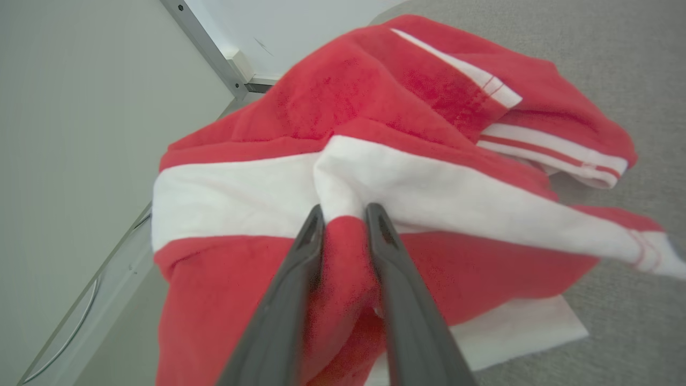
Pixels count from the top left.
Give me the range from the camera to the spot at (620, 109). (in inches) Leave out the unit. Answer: 6.3
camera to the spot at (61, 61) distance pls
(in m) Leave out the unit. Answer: 0.415
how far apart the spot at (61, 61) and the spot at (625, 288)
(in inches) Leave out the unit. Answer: 29.4
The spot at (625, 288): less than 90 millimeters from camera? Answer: No
